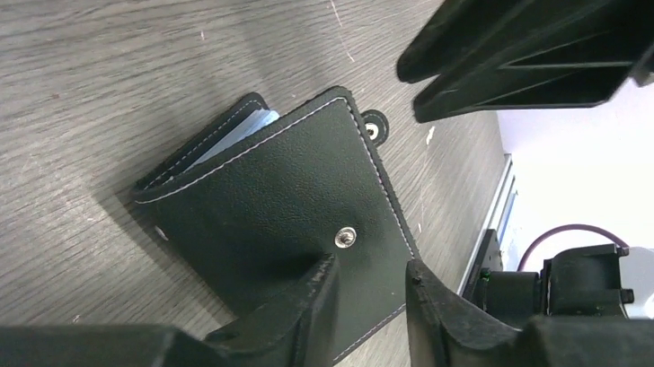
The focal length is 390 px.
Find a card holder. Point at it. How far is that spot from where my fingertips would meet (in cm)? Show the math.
Where the fingertips would meet: at (370, 264), depth ≈ 14.9 cm
Card holder: at (286, 201), depth ≈ 13.2 cm
Forward = object depth − fingertip depth = 13.2 − 14.9 = -1.7 cm
Right of the fingertips ≈ -2.8 cm
Down from the fingertips ≈ -2.3 cm
Total distance = √(forward² + right² + down²) = √((-1.7)² + (-2.8)² + (-2.3)²) = 4.0 cm
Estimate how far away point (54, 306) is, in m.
0.106
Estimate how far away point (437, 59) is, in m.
0.149
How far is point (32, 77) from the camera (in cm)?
10.5
